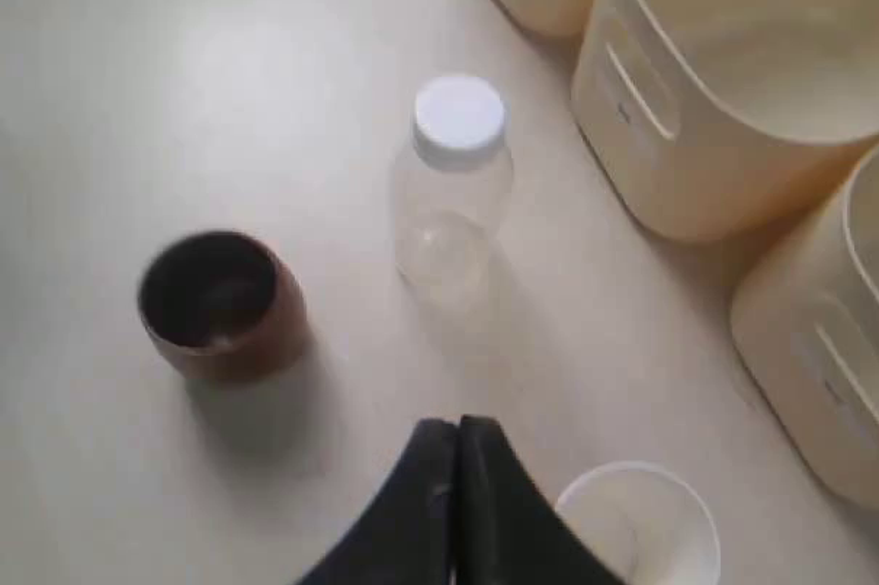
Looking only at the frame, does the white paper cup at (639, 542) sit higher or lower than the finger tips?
lower

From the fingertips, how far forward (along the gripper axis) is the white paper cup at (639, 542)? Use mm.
203 mm

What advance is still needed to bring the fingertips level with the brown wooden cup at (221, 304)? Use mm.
254 mm

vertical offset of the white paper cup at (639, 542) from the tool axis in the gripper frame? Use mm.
down by 189 mm

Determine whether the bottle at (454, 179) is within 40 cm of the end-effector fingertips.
yes

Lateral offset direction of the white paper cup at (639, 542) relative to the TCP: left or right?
right

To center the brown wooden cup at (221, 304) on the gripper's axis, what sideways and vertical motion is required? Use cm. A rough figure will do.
left by 13 cm, then down by 7 cm

